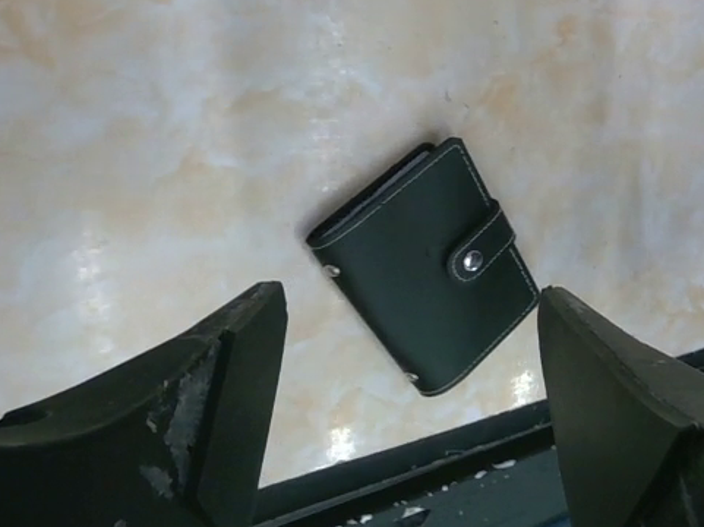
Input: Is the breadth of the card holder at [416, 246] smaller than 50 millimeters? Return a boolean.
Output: false
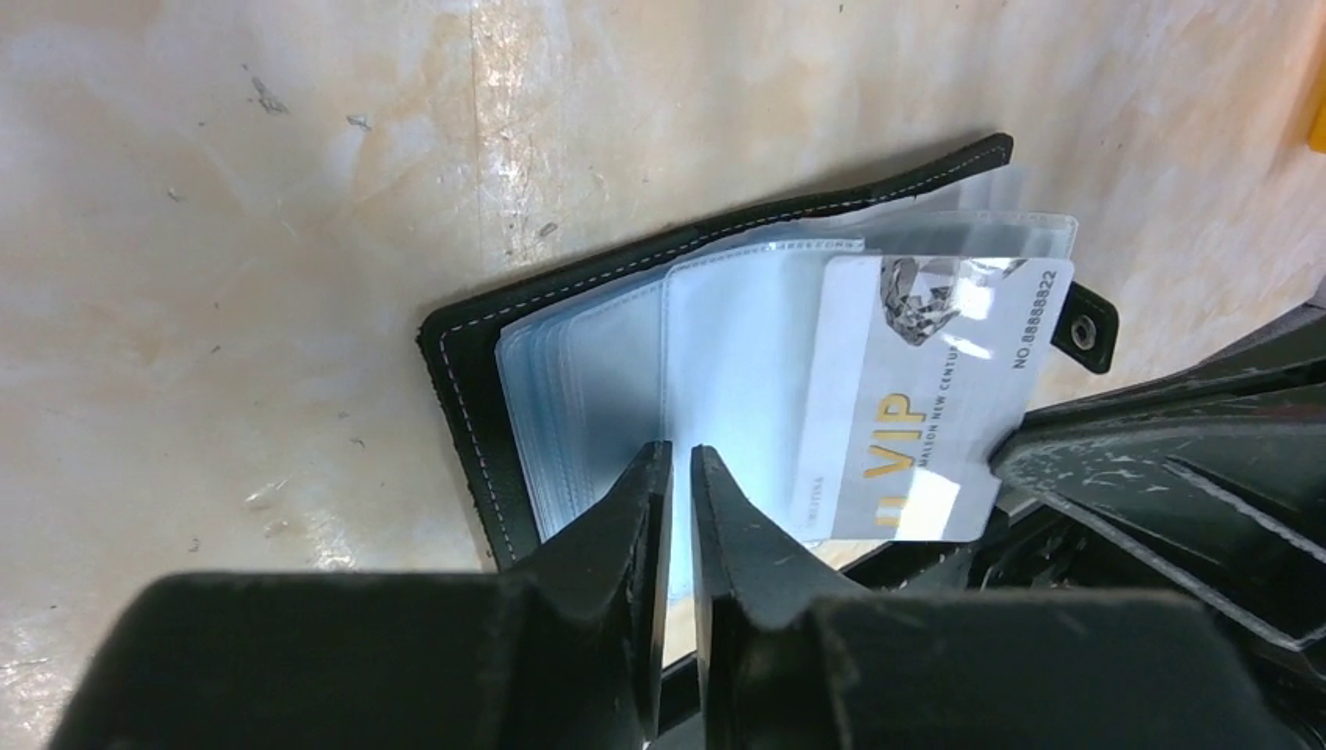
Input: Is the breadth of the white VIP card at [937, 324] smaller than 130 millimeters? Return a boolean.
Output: true
